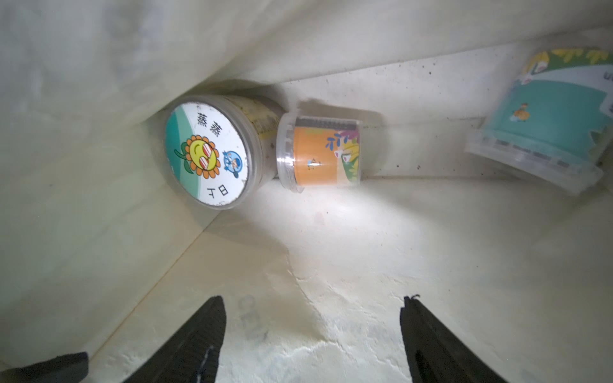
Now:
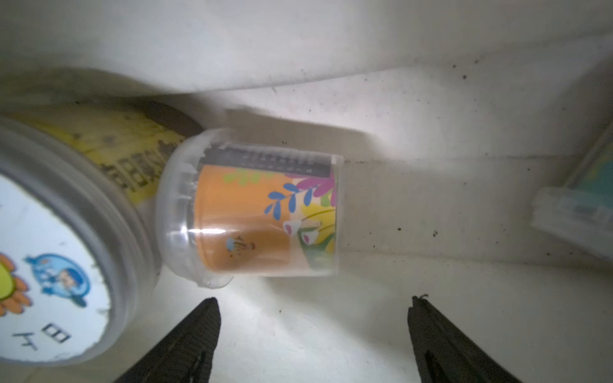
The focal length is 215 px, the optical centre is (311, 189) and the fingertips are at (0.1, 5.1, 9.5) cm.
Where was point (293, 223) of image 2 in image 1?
[338, 151]
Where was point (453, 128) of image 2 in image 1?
[428, 104]
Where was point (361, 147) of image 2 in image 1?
[374, 118]
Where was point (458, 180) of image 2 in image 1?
[432, 134]
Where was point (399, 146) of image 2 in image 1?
[396, 116]
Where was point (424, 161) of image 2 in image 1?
[411, 124]
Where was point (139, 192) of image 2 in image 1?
[260, 135]
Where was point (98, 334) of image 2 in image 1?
[238, 193]
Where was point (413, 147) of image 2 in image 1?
[405, 116]
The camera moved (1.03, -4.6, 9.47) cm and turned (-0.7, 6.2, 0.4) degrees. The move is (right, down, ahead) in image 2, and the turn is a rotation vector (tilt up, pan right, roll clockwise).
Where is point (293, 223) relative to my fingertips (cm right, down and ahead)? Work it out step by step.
Match in image 1: (338, 151)
Lens distortion: small, but non-square pixels can throw off triangulation
Estimated depth: about 7.8 cm
Right of the camera = (x - centre x) * depth / focal length = (293 - 311) * 7.8 / 215 = -0.7 cm
Down from the camera = (y - centre y) * depth / focal length = (223 - 189) * 7.8 / 215 = 1.2 cm
Offset = (right, down, depth) - fingertips = (-0.7, 1.2, 7.8) - (0.1, 5.1, 9.5) = (-0.8, -3.9, -1.7) cm
Between the fingers? no
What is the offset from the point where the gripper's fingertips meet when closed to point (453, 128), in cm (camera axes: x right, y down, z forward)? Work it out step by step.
Match in image 1: (428, 104)
Lens distortion: small
Corrected for the turn = (428, 104) rotated by (0.7, -6.2, -0.4) degrees = (399, 105)
Disparity in x = 399 - 453 = -54 px
Pixels from centre = 399 - 311 = 88 px
Depth = (focal length * move right - pixels from centre * move ahead) / disparity = (215 * 1.03 - 88 * 9.47) / (-54) = (221.45 - 833.36) / (-54) = -611.91 / (-54) = 11.3 cm
Right of the camera: about 7.4 cm
Down from the camera: about -3.0 cm
Offset = (right, down, depth) - fingertips = (7.4, -3.0, 11.3) - (0.1, 5.1, 9.5) = (7.3, -8.1, 1.8) cm
Between the fingers? no
